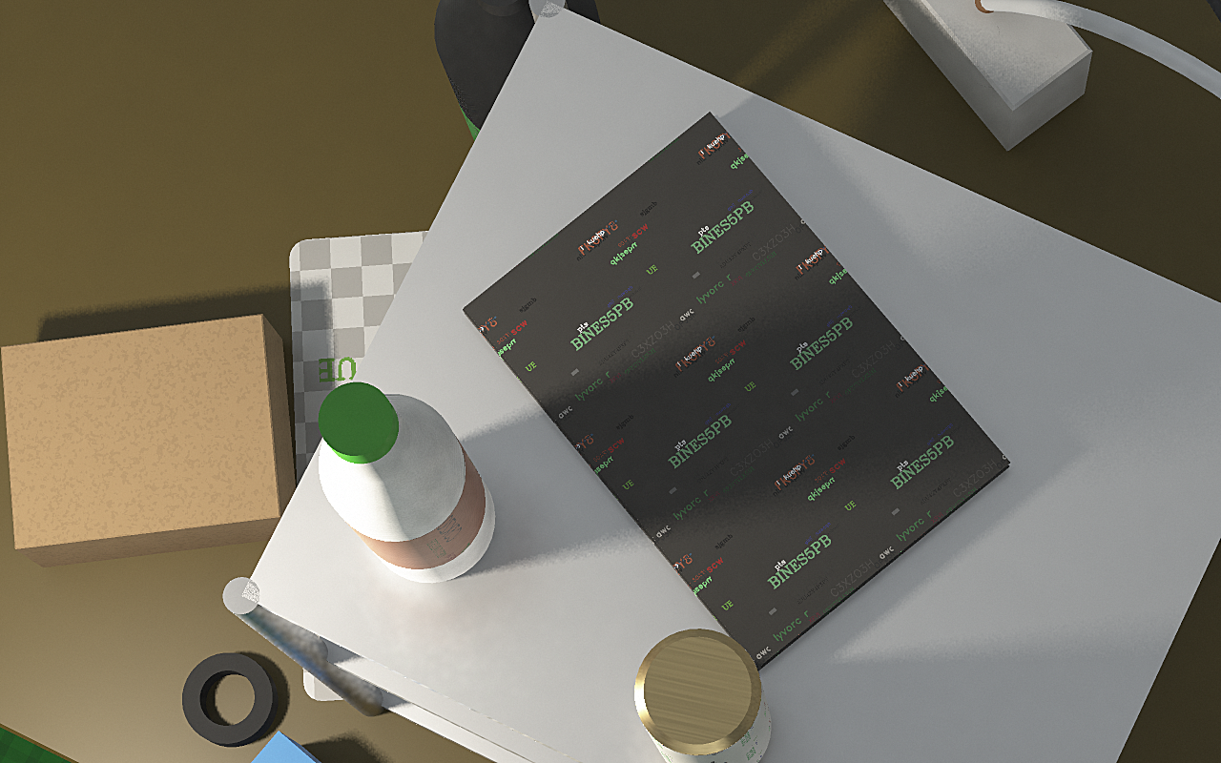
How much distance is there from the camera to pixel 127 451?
1.951m

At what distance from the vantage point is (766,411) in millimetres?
1566

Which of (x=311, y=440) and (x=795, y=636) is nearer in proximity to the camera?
(x=795, y=636)

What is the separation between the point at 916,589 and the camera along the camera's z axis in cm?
155.4

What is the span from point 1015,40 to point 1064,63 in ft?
0.100

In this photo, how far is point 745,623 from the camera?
1.546 metres

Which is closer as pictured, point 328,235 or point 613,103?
point 613,103

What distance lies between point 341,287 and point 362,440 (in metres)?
0.688

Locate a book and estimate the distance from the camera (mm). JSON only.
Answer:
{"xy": [735, 390], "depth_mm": 1570}

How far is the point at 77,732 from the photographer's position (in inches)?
78.29

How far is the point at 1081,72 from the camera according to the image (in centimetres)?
196.6

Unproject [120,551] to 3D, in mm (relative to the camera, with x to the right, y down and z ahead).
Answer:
(-285, 99, 1987)

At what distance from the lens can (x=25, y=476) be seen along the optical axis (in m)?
1.953

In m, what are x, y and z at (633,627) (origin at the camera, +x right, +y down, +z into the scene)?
(0.011, 0.112, 1.561)

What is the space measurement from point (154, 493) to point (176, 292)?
0.151 metres

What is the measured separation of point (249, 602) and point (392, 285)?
18.96 inches

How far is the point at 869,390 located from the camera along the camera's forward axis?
156.5cm

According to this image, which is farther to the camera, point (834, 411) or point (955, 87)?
point (955, 87)
